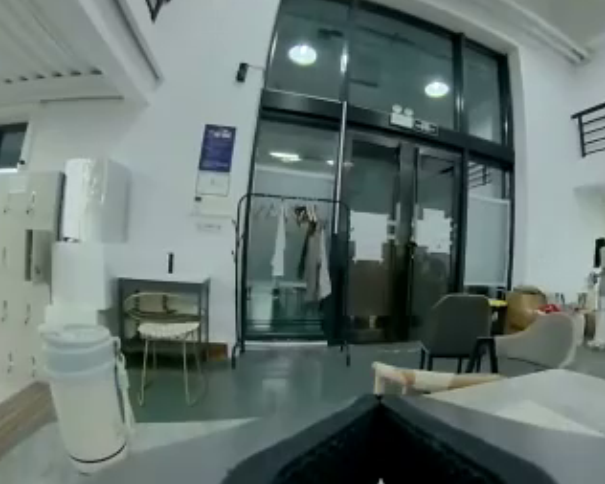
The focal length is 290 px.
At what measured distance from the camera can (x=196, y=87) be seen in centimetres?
268.3

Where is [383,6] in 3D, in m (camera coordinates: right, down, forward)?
(0.923, -3.251, 3.256)

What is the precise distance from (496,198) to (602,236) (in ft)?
7.862

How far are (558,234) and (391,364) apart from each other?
317.4 cm

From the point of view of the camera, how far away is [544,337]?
975mm

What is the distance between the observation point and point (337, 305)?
3048 millimetres

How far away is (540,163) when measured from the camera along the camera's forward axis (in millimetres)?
3098

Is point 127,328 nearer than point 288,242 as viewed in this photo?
Yes

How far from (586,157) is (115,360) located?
17.989ft

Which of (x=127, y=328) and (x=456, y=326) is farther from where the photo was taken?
(x=127, y=328)

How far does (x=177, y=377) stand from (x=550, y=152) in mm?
5226

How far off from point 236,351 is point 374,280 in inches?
63.51

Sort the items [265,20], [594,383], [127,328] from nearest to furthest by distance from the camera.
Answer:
[594,383] → [127,328] → [265,20]

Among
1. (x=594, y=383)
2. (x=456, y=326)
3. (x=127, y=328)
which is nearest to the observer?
(x=594, y=383)

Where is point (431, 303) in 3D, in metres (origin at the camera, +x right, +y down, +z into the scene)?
(1.534, 0.747, 3.188)

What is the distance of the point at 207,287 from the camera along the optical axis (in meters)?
2.568

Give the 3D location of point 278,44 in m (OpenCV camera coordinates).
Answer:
(-0.372, -2.287, 3.108)

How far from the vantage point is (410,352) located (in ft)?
9.077

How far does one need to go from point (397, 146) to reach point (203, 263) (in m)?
2.421

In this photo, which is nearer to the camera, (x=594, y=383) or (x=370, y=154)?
(x=594, y=383)

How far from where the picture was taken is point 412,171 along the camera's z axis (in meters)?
3.203

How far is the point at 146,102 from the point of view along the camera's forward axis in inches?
101.77

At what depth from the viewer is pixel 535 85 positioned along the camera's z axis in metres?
3.147
